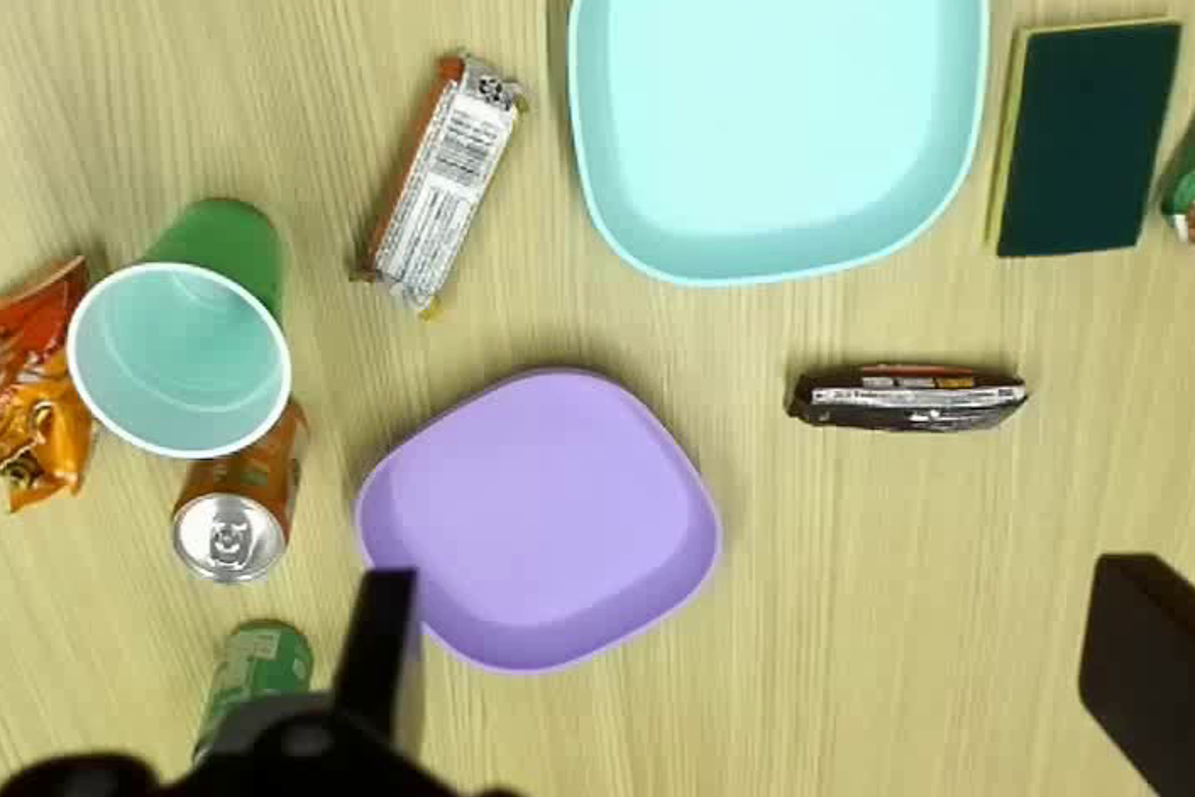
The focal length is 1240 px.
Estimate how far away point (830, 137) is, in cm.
59.9
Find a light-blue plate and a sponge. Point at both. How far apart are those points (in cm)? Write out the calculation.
Light-blue plate: pixel (777, 0), depth ≈ 56.3 cm
Sponge: pixel (1094, 68), depth ≈ 57.1 cm
Offset in the image plane ≈ 15.1 cm
Depth offset = 57.1 - 56.3 = 0.8 cm
Total distance = √(offset in the image plane² + depth offset²) = √(15.1² + 0.8²) = 15.1 cm
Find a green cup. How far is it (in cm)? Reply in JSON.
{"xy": [176, 339], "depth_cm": 59.8}
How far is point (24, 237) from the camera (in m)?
0.612
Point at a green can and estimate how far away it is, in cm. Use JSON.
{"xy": [266, 660], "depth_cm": 72.3}
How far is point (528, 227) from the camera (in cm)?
62.0
